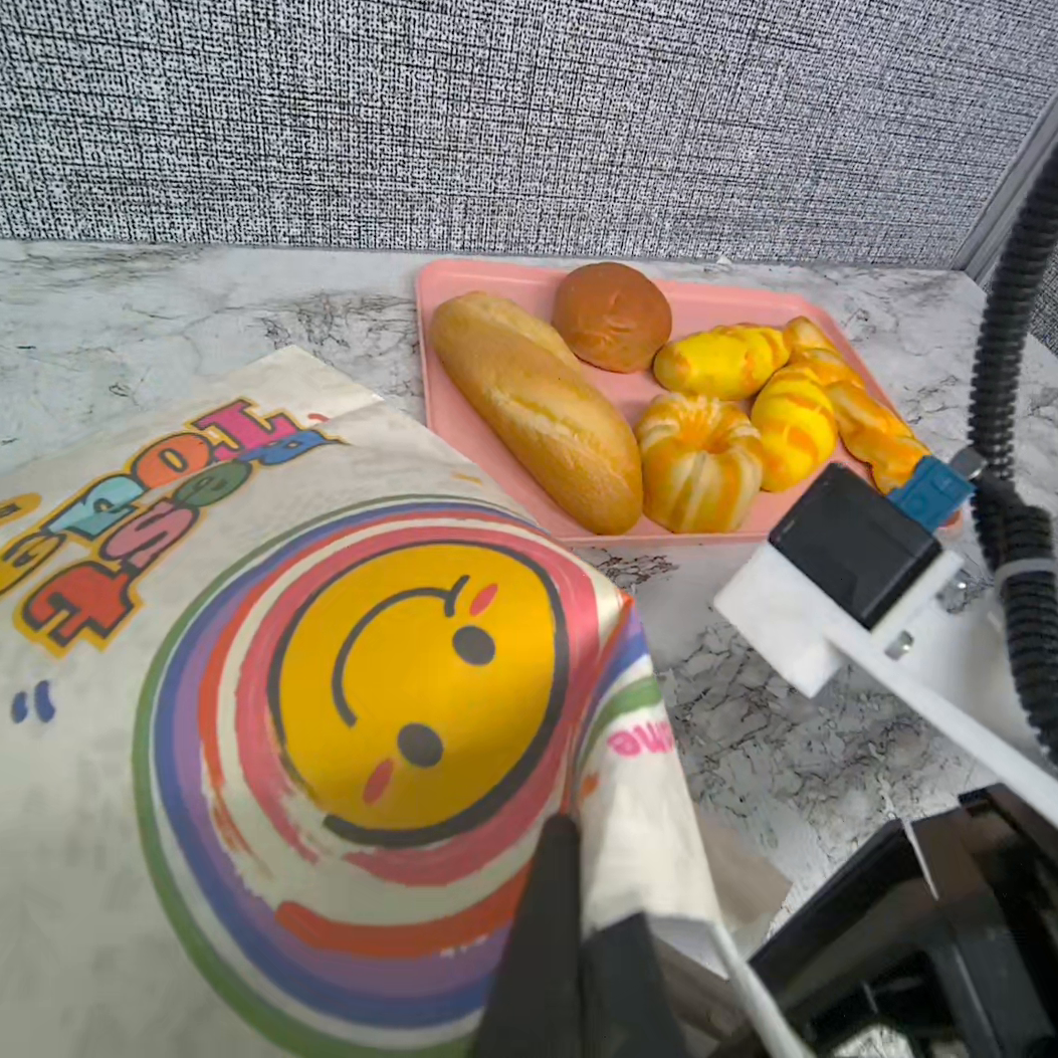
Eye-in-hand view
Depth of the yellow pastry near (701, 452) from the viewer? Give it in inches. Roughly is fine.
Approx. 16 in
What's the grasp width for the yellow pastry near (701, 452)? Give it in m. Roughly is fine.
Approx. 0.07 m
